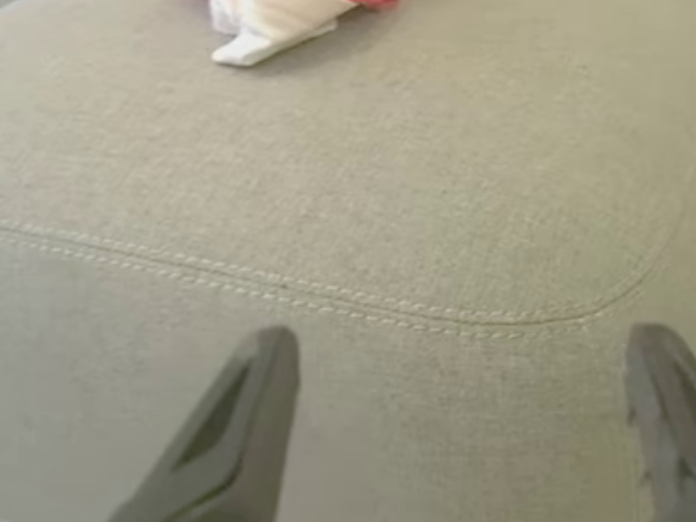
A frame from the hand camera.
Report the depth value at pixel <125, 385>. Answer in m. roughly 0.404 m
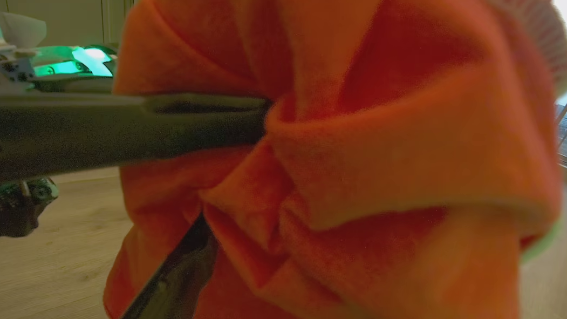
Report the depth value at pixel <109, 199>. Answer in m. roughly 0.895 m
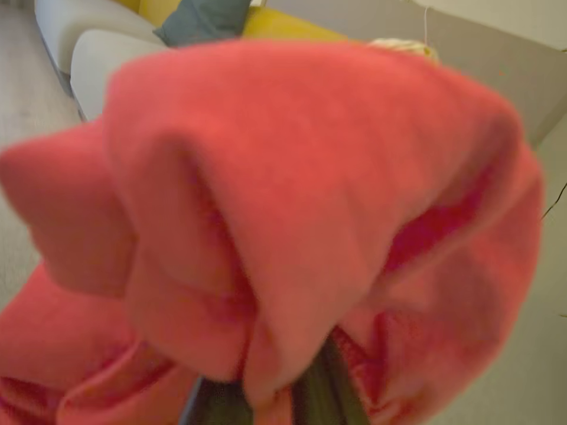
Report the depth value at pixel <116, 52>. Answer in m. roughly 0.899 m
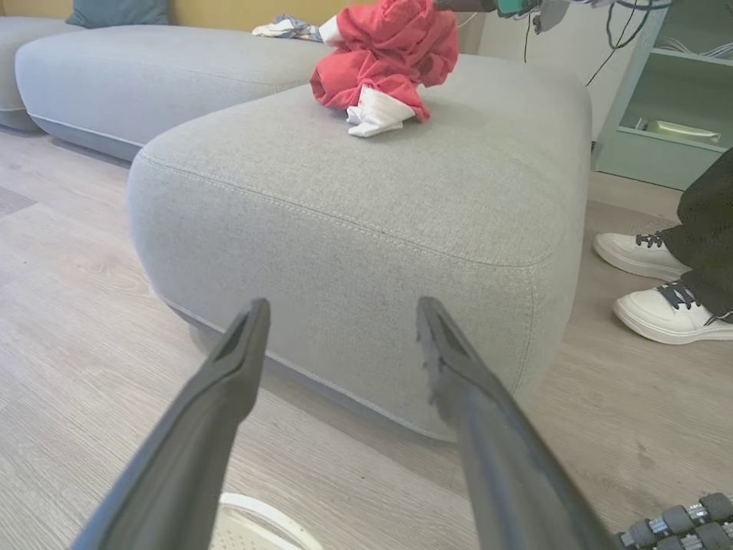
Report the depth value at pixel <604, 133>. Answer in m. roughly 1.373 m
